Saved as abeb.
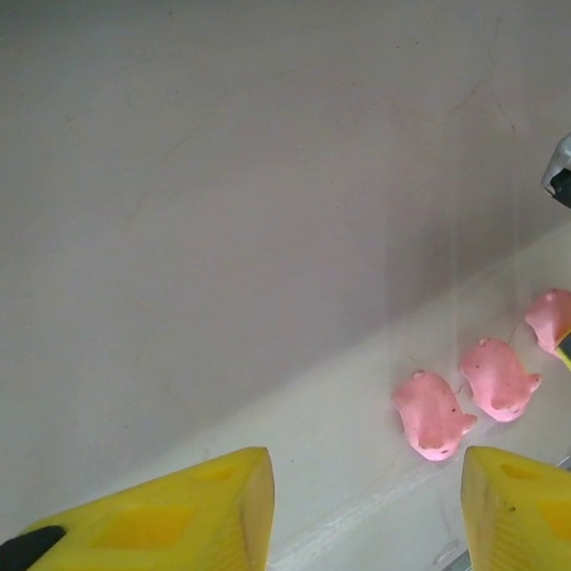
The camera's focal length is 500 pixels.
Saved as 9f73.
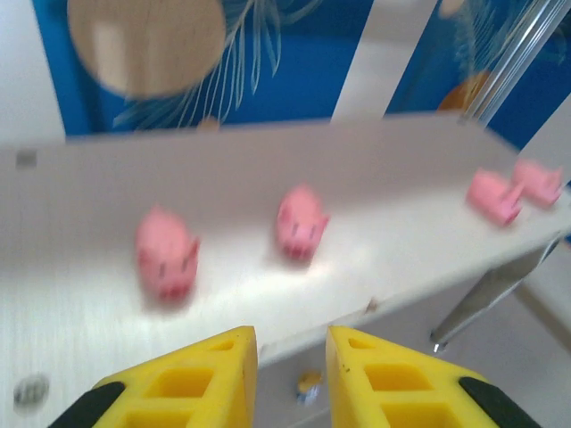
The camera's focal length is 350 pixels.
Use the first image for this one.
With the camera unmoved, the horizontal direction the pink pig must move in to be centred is left.
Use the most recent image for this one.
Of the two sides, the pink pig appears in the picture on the left.
